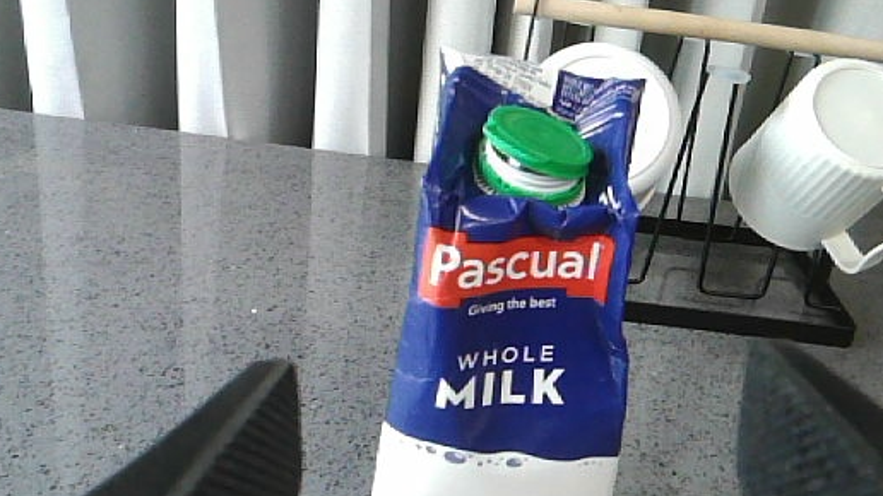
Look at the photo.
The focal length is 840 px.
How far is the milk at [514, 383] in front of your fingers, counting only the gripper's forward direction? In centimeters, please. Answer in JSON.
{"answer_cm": 9.9}
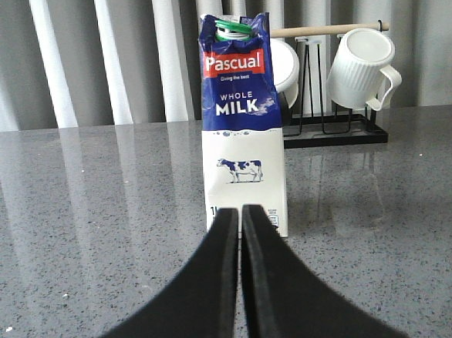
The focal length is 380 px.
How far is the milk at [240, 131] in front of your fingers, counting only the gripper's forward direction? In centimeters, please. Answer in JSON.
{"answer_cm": 19.6}
